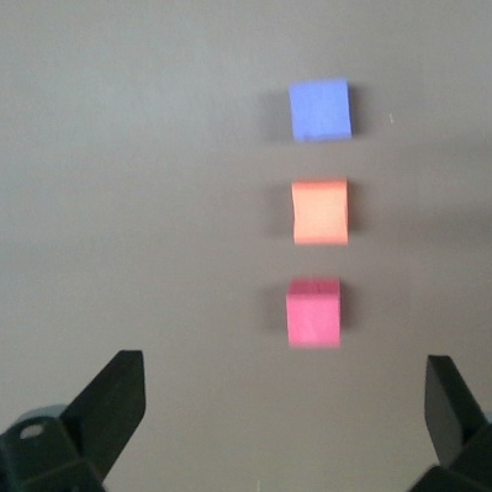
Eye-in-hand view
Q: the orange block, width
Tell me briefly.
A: That'd be about 5.6 cm.
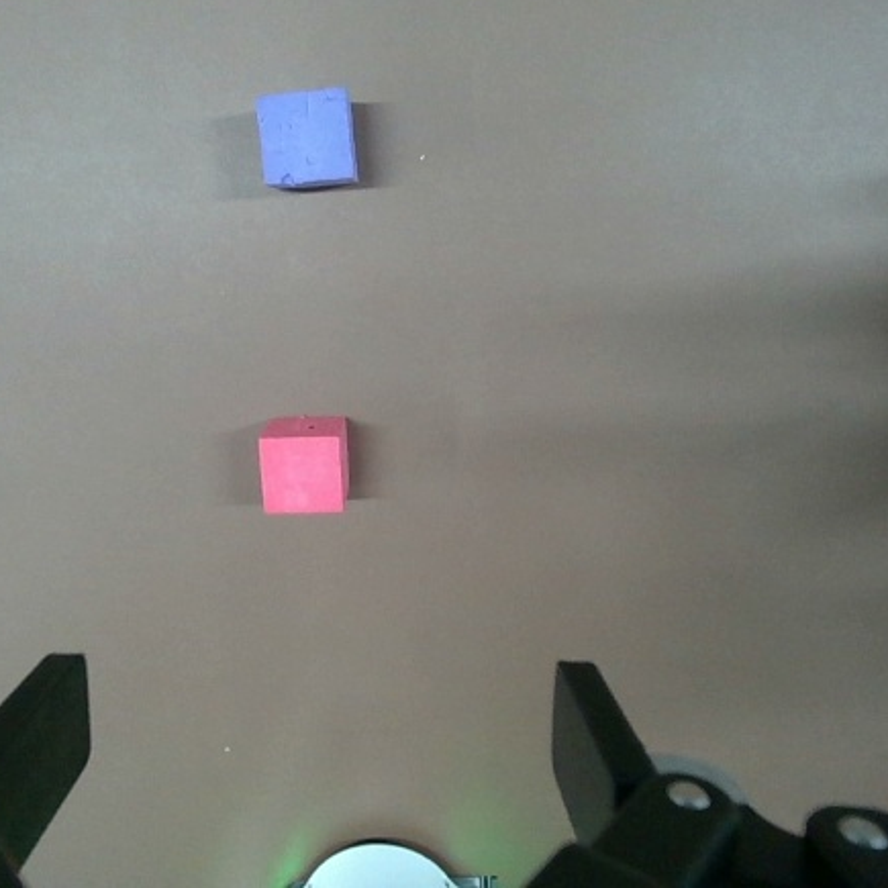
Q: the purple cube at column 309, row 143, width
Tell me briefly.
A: That'd be about 6.0 cm.
